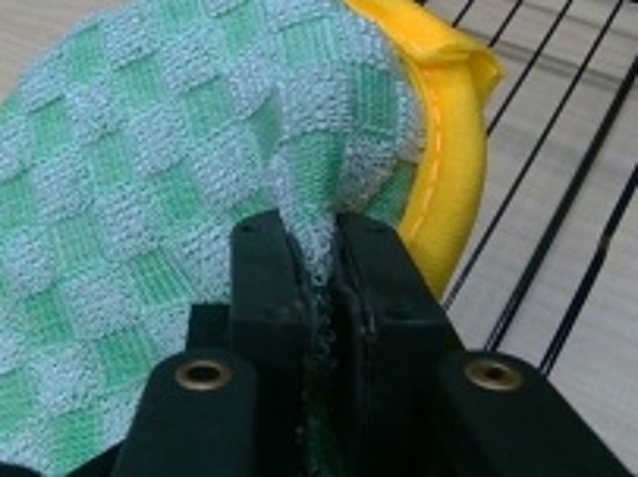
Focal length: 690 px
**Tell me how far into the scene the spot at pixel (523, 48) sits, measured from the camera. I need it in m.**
Somewhere near 0.323 metres.

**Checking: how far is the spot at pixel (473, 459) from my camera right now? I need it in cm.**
6.4 centimetres from the camera.

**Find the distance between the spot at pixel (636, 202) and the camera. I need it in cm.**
It's 28.1 centimetres away.

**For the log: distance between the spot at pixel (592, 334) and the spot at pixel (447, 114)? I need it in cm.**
Looks like 15.7 centimetres.

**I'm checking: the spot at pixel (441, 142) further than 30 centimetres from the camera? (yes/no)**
No.

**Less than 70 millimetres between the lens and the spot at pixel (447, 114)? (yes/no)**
No.

